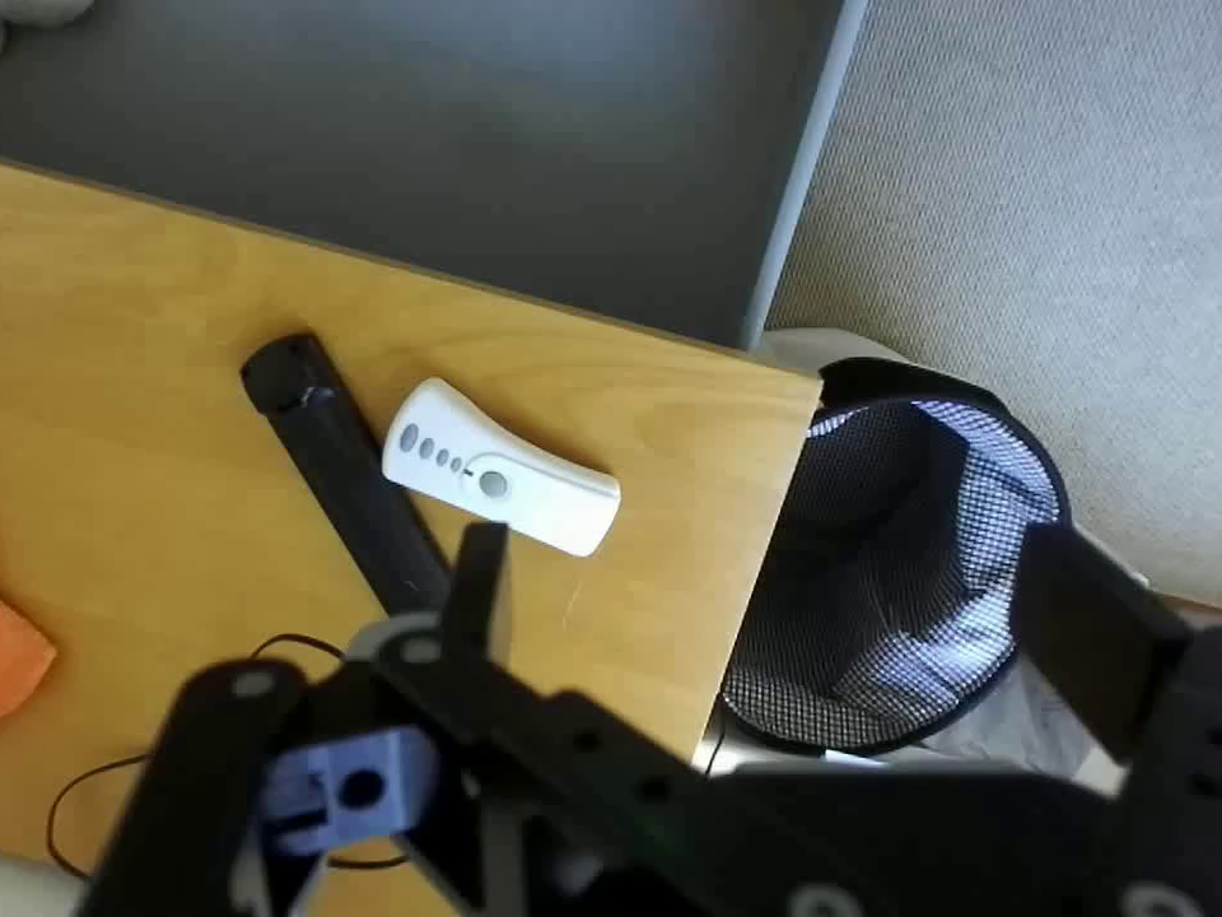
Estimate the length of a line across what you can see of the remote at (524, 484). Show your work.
True size ≈ 13.1 cm
Edges: (394, 419), (609, 526)
Size in the image = √((609 − 394)² + (526 − 419)²) = 240 px
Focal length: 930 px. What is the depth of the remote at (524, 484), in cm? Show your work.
Distance = focal length × true size / size in the image = 930 × 13.1 / 240 = 50.8 cm
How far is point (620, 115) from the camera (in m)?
0.697
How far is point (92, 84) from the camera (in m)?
0.729
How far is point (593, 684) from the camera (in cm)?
58.2
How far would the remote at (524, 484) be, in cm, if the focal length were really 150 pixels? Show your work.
Distance = focal length × true size / size in the image = 150 × 13.1 / 240 = 8.2 cm
